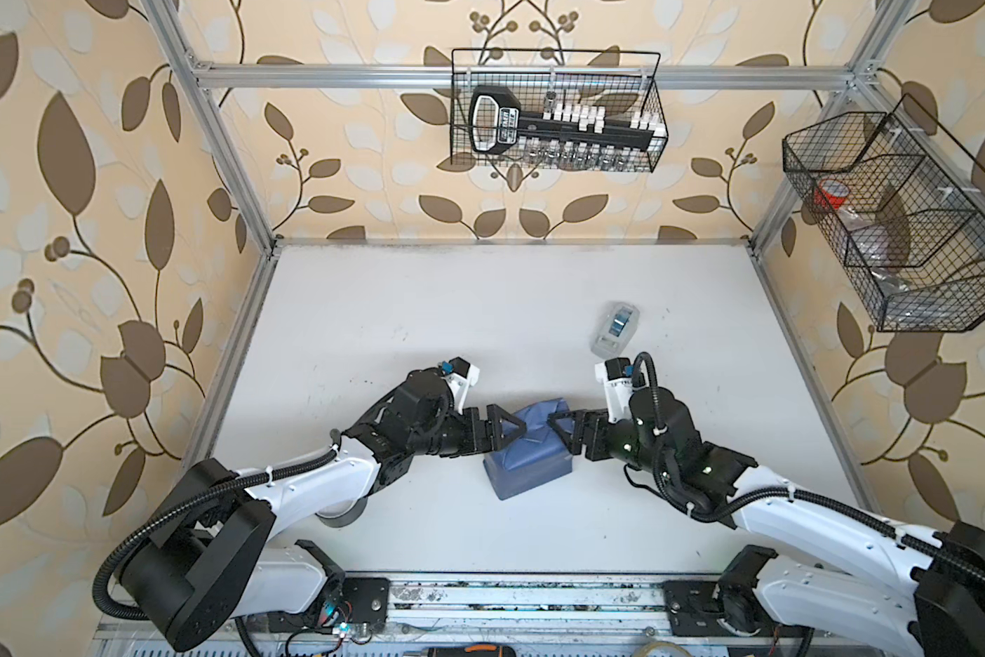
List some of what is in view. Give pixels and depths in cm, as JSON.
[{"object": "black socket set rail", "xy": [561, 131], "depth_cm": 85.5}]
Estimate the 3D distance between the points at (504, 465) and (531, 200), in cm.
62.7
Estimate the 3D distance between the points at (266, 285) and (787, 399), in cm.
109.9
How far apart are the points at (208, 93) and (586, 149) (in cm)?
71.1
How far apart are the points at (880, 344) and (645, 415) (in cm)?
56.4
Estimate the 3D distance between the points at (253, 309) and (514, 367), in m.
0.59
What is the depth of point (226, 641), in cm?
73.2
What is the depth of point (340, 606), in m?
0.75
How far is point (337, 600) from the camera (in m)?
0.68
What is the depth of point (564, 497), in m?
0.86
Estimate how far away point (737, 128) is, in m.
1.03
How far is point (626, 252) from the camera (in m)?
1.22
